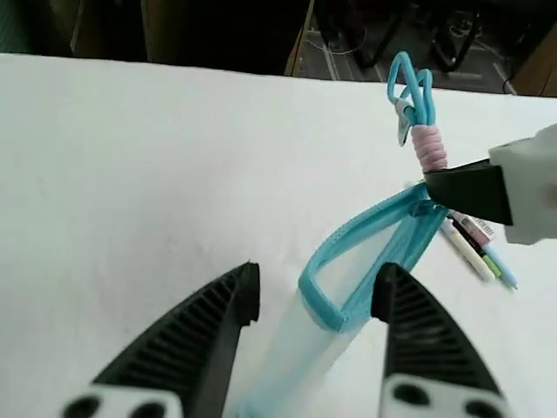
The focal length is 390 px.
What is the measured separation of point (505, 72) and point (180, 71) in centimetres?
192.9

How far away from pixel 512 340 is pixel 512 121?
0.319 m

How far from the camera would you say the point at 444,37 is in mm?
1906

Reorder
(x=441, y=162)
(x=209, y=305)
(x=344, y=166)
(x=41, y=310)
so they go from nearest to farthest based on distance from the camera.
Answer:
(x=209, y=305) → (x=441, y=162) → (x=41, y=310) → (x=344, y=166)

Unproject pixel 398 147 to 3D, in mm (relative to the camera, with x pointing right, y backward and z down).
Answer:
(150, -495, -75)

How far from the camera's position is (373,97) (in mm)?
538

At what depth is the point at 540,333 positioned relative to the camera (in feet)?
1.271

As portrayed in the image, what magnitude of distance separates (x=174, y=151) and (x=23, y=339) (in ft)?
0.751

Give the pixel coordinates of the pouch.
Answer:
(374, 231)

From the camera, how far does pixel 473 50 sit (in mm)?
1980

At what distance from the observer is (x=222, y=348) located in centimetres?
9.9

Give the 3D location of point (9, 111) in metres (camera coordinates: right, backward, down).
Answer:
(-0.301, -0.440, -0.108)

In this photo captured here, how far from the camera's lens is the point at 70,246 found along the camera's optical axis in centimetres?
36.8

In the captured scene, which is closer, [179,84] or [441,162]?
[441,162]

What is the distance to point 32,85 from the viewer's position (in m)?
0.463

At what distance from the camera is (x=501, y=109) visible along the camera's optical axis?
0.563m

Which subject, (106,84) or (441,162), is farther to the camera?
(106,84)

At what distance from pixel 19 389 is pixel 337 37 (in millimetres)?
1869
